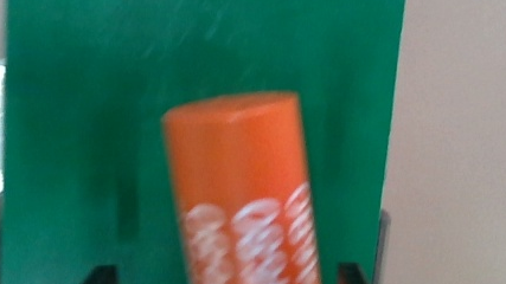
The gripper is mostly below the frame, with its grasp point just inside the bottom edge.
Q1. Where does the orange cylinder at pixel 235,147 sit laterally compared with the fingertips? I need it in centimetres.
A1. Best guess: 0.4 cm right.

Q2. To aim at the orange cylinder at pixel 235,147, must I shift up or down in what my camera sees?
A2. Head up to aim at the orange cylinder at pixel 235,147.

